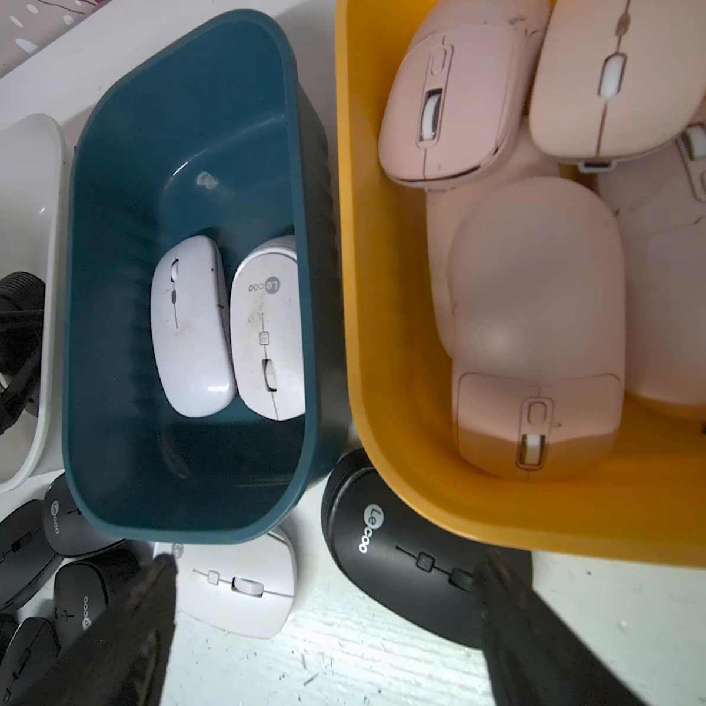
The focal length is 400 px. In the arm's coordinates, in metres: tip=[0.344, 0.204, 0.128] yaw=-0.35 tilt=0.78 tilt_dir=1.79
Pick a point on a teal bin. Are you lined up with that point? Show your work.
Teal bin: at (193, 507)
Going straight down, the gripper lands at: (423, 507)
Gap right in the image ≈ -0.120 m
Gap up in the image ≈ -0.009 m
Image right, in the arm's axes = (cos(yaw), sin(yaw)) = (cos(-0.35), sin(-0.35)) = (0.939, -0.343)
Image up, in the arm's axes = (-sin(yaw), cos(yaw)) = (0.343, 0.939)
Move = gap right × image right + gap up × image up = -0.120 × (0.939, -0.343) + (-0.009) × (0.343, 0.939) = (-0.116, 0.033) m
Target = tip + move = (0.344, 0.204) + (-0.116, 0.033) = (0.228, 0.237) m
Distance to move = √((-0.116)² + 0.033²) = 0.121 m
Lined up (within 0.02 m)? 0.121 ≥ 0.02, so no
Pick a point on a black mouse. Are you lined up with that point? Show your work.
Black mouse: at (402, 557)
Going straight down, the gripper lands at: (423, 507)
Gap right in the image ≈ -0.010 m
Gap up in the image ≈ -0.020 m
Image right, in the arm's axes = (cos(yaw), sin(yaw)) = (cos(-0.35), sin(-0.35)) = (0.939, -0.343)
Image up, in the arm's axes = (-sin(yaw), cos(yaw)) = (0.343, 0.939)
Move = gap right × image right + gap up × image up = -0.010 × (0.939, -0.343) + (-0.020) × (0.343, 0.939) = (-0.016, -0.015) m
Target = tip + move = (0.344, 0.204) + (-0.016, -0.015) = (0.328, 0.189) m
Distance to move = √((-0.016)² + (-0.015)²) = 0.022 m
Lined up (within 0.02 m)? 0.022 ≥ 0.02, so no
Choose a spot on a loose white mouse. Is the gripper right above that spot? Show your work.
Loose white mouse: at (237, 580)
Going straight down, the gripper lands at: (423, 507)
Gap right in the image ≈ -0.101 m
Gap up in the image ≈ -0.044 m
Image right, in the arm's axes = (cos(yaw), sin(yaw)) = (cos(-0.35), sin(-0.35)) = (0.939, -0.343)
Image up, in the arm's axes = (-sin(yaw), cos(yaw)) = (0.343, 0.939)
Move = gap right × image right + gap up × image up = -0.101 × (0.939, -0.343) + (-0.044) × (0.343, 0.939) = (-0.110, -0.007) m
Target = tip + move = (0.344, 0.204) + (-0.110, -0.007) = (0.234, 0.197) m
Distance to move = √((-0.110)² + (-0.007)²) = 0.110 m
Lined up (within 0.02 m)? 0.110 ≥ 0.02, so no
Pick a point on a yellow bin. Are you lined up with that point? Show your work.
Yellow bin: at (623, 519)
Going straight down, the gripper lands at: (423, 507)
Gap right in the image ≈ 0.068 m
Gap up in the image ≈ 0.007 m, ignoring height (the point only appears below the landing spot because of the viewpoint)
Image right, in the arm's axes = (cos(yaw), sin(yaw)) = (cos(-0.35), sin(-0.35)) = (0.939, -0.343)
Image up, in the arm's axes = (-sin(yaw), cos(yaw)) = (0.343, 0.939)
Move = gap right × image right + gap up × image up = 0.068 × (0.939, -0.343) + 0.007 × (0.343, 0.939) = (0.066, -0.017) m
Target = tip + move = (0.344, 0.204) + (0.066, -0.017) = (0.410, 0.187) m
Distance to move = √(0.066² + (-0.017)²) = 0.068 m
Lined up (within 0.02 m)? 0.068 ≥ 0.02, so no
